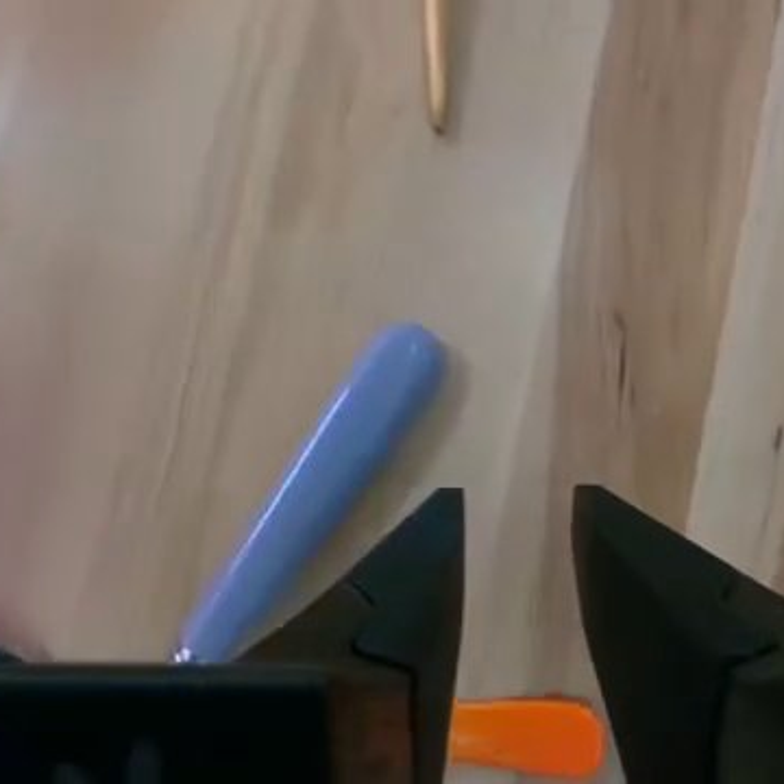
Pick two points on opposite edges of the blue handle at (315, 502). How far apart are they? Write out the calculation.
Actual size ≈ 1.6 cm
Opposite edges: (282, 480), (343, 522)
Apparent size = sqrt((343 - 282)^2 + (522 - 480)^2) = 74 px
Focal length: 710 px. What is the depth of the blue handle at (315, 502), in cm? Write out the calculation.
Depth = focal length * actual size / apparent size = 710 * 1.6 / 74 = 15.4 cm
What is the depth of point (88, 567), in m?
0.155
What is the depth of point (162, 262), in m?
0.162
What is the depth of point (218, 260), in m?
0.163
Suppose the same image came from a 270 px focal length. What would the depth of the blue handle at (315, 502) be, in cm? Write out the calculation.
Depth = focal length * actual size / apparent size = 270 * 1.6 / 74 = 5.8 cm
